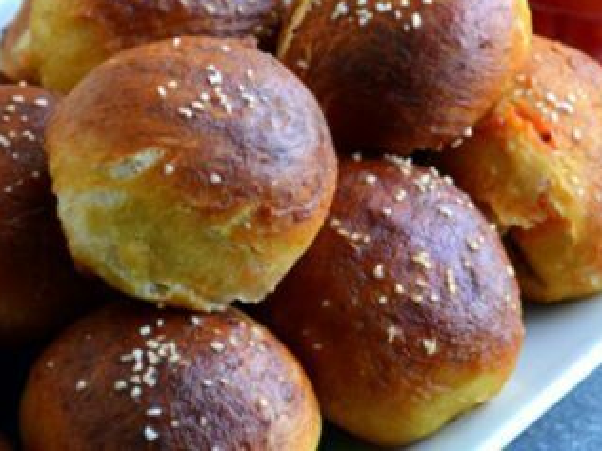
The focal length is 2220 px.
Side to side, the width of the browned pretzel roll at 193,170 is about 2 inches.
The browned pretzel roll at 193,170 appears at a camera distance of 17 inches.
